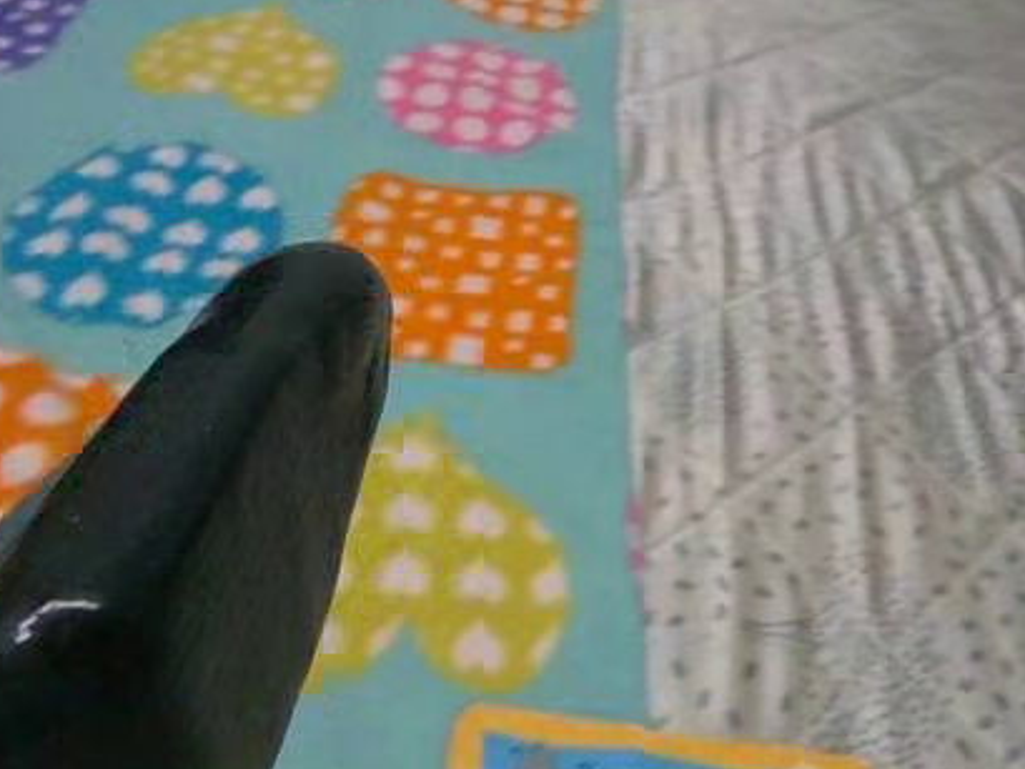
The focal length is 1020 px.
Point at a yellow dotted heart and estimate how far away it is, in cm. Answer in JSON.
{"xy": [256, 58], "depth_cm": 65.2}
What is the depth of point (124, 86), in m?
0.603
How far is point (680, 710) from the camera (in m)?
0.402
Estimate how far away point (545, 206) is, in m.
0.607
